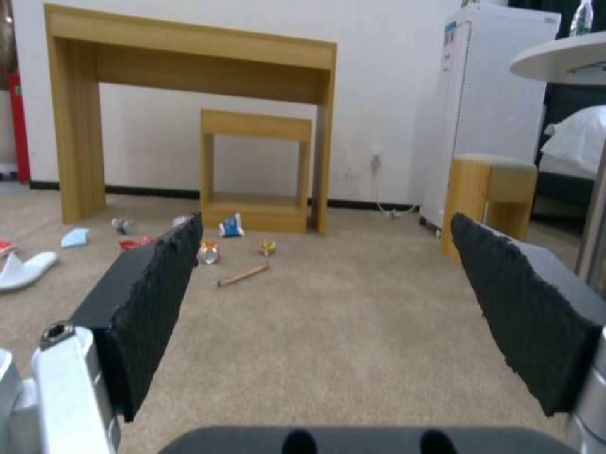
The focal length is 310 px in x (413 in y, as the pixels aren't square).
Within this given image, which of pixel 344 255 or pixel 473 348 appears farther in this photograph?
pixel 344 255

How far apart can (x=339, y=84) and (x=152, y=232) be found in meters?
1.47

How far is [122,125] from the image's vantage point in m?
2.06

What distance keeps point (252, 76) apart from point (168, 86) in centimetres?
50.1

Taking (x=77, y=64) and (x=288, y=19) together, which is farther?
(x=288, y=19)

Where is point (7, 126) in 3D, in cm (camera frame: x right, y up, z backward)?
(-207.5, 53.5, -211.1)

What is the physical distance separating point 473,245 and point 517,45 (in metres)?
2.13

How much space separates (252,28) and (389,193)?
4.450 ft

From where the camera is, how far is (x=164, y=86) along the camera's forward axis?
5.897 feet

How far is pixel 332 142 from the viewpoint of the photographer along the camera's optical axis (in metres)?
2.26

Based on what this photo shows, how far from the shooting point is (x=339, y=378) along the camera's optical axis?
2.499 ft

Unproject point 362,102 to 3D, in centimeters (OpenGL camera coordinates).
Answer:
(44.3, 69.8, -224.3)

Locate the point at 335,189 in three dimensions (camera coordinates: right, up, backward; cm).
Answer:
(24.9, 22.0, -232.6)

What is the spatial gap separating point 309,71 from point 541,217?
2264mm

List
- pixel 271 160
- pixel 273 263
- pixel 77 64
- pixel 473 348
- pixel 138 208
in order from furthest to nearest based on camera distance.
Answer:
pixel 271 160 → pixel 138 208 → pixel 77 64 → pixel 273 263 → pixel 473 348

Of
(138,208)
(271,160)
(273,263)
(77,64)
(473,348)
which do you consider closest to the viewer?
(473,348)

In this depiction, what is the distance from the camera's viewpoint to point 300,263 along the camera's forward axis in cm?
134.6

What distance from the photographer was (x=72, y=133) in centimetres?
153.0

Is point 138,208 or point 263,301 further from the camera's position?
point 138,208

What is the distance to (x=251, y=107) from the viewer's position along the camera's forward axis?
2.17 m

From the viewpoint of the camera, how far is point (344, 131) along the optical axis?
7.425 feet

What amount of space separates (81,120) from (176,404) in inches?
58.57

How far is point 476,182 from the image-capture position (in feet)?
4.81
